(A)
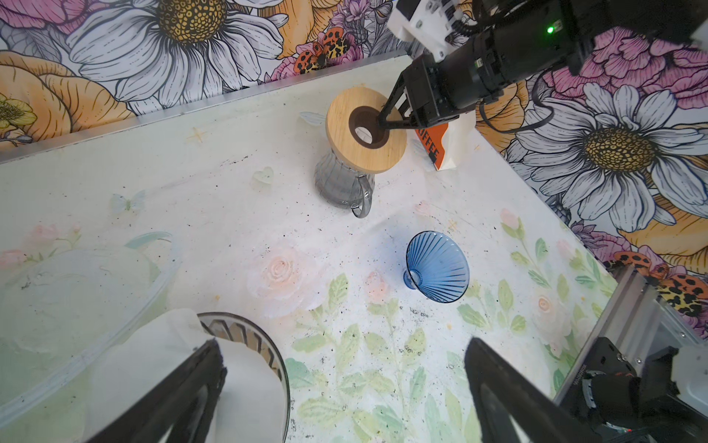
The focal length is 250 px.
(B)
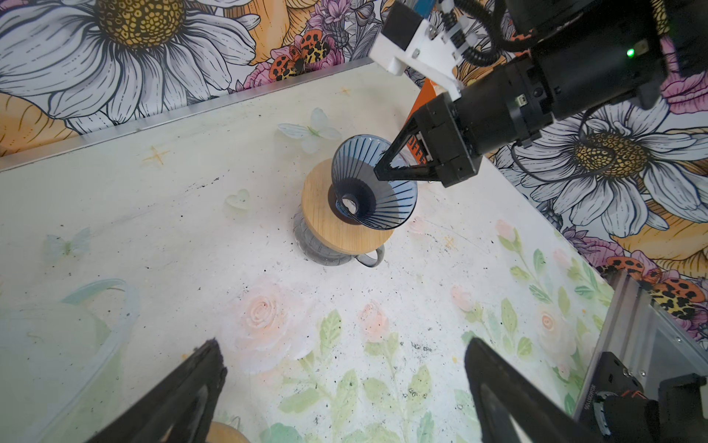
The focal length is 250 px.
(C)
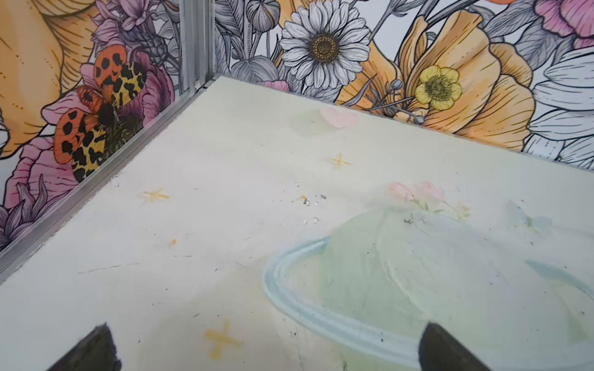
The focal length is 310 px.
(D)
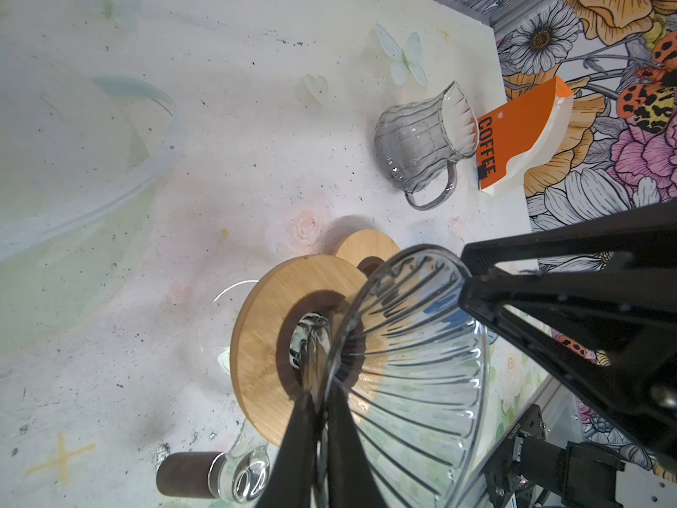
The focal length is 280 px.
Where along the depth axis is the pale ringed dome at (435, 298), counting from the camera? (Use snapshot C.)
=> 0.252 m
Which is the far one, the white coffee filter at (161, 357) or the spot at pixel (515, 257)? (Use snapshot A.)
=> the spot at pixel (515, 257)
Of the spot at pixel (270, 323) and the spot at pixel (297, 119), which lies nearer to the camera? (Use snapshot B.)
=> the spot at pixel (270, 323)
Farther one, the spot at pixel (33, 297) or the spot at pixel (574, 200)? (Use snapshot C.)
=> the spot at pixel (574, 200)
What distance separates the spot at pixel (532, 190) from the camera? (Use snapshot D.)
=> 0.701 m
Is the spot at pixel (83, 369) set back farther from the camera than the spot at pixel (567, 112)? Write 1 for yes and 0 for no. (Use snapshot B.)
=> 1
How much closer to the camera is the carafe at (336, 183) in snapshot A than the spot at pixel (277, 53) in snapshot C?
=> 0.079 m
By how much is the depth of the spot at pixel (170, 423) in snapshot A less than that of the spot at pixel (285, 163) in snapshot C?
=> 0.268 m
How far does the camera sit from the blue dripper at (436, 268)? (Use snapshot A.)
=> 0.382 m
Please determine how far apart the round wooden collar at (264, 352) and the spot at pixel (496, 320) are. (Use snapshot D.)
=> 0.107 m
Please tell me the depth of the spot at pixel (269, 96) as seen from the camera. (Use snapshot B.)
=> 0.486 m
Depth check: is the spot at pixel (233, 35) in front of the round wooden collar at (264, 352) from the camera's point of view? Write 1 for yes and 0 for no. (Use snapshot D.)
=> 0
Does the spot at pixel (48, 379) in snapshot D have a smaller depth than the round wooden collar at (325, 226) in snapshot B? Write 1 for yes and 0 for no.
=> 1
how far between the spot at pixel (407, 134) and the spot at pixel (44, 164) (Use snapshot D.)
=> 0.327 m
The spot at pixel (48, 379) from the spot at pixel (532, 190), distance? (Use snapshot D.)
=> 0.861 m
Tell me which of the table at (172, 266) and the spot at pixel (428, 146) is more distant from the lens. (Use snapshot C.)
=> the spot at pixel (428, 146)
